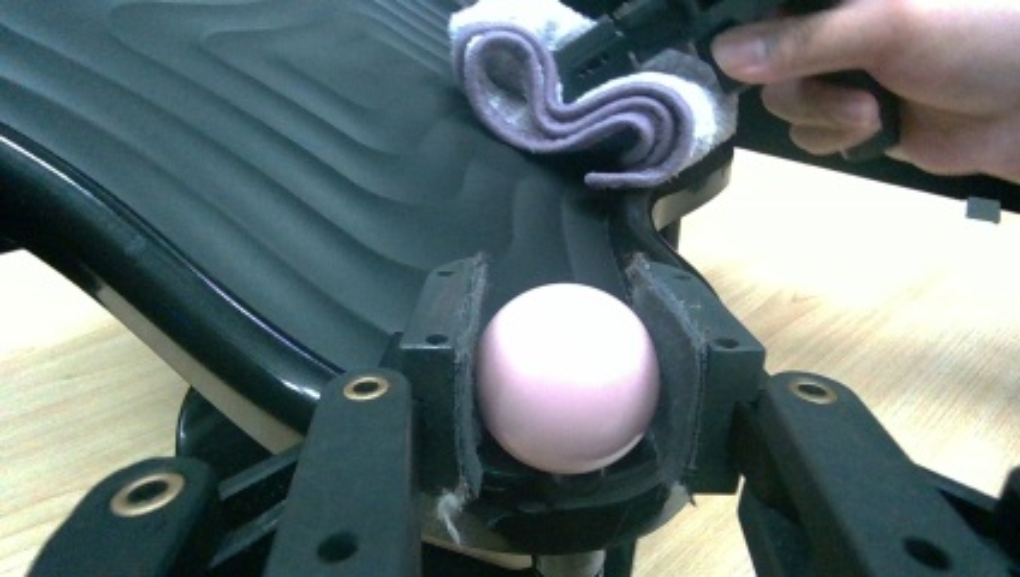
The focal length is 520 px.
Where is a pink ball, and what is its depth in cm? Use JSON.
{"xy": [568, 364], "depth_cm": 8.5}
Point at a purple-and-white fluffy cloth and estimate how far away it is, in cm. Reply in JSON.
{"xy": [660, 111], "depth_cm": 19.4}
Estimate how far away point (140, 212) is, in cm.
12.7
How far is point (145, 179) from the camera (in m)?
0.14
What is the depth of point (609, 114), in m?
0.20
